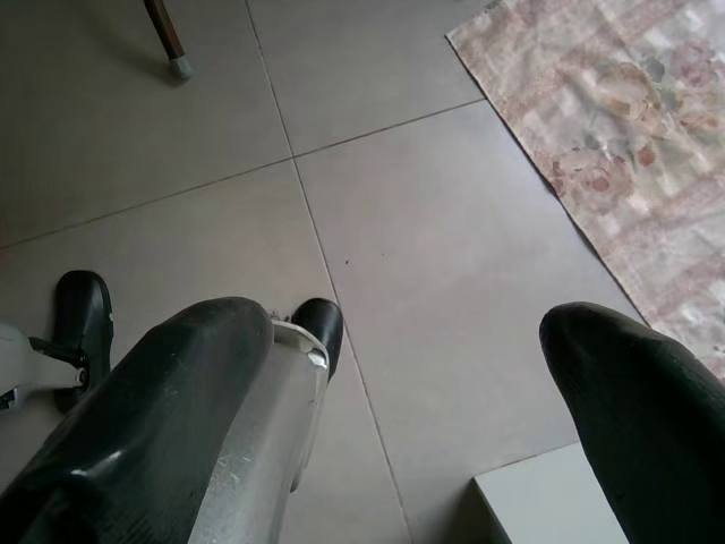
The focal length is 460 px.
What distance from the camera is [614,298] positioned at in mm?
651

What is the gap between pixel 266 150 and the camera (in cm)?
65.9

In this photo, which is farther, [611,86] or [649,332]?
[611,86]

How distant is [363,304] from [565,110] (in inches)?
16.09

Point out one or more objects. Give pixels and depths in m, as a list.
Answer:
- floor (429,205): 0.656 m
- mat (611,125): 0.662 m

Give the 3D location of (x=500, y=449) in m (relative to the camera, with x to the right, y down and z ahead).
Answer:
(0.192, 0.253, 0.640)

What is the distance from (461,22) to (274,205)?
1.265 ft

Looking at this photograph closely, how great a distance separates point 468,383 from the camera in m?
0.643

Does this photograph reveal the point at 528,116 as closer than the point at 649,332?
No

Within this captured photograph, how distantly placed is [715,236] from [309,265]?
1.913ft

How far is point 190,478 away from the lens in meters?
0.069

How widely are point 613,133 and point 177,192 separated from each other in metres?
0.637

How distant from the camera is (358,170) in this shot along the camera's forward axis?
0.658m

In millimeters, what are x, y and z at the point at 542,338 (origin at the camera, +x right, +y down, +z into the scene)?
(42, 16, 106)

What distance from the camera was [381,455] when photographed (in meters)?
0.640

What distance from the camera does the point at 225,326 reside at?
0.082 m

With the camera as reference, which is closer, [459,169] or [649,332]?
[649,332]

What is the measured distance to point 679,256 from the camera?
65.3cm
